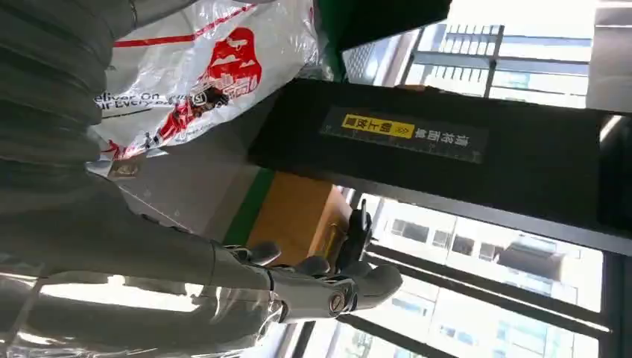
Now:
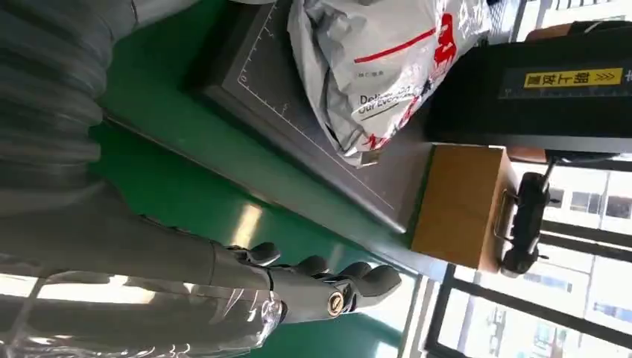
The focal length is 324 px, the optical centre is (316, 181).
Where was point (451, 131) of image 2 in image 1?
[273, 158]
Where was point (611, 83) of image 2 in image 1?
[405, 136]
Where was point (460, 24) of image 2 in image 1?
[266, 45]
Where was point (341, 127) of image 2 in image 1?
hidden
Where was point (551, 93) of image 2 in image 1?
[361, 136]
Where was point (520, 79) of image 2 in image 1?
[340, 118]
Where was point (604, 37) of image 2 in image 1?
[407, 95]
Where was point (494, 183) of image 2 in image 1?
[319, 217]
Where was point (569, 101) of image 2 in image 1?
[373, 147]
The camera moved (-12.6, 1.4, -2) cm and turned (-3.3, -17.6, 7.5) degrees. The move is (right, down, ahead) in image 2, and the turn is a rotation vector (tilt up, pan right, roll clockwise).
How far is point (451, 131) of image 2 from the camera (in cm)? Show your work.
Same point in image 1: (273, 158)
Lens distortion: small
Without the rotation = (273, 158) rotated by (3.3, 17.6, -7.5) degrees = (369, 138)
Parallax in x = 369 − 451 = -82 px
Pixels from centre = 369 − 316 = 53 px
Depth = (focal length × move right − pixels from centre × move ahead) / parallax = (324 × (-12.6) − 53 × (-2)) / (-82) = (-4082.4 − (-106)) / (-82) = -3976.4 / (-82) = 48.5 cm
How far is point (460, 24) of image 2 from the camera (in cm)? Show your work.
Same point in image 1: (266, 45)
Lens distortion: small
Without the rotation = (266, 45) rotated by (3.3, 17.6, -7.5) degrees = (347, 25)
Parallax in x = 347 − 460 = -113 px
Pixels from centre = 347 − 316 = 31 px
Depth = (focal length × move right − pixels from centre × move ahead) / parallax = (324 × (-12.6) − 31 × (-2)) / (-113) = (-4082.4 − (-62)) / (-113) = -4020.4 / (-113) = 35.6 cm
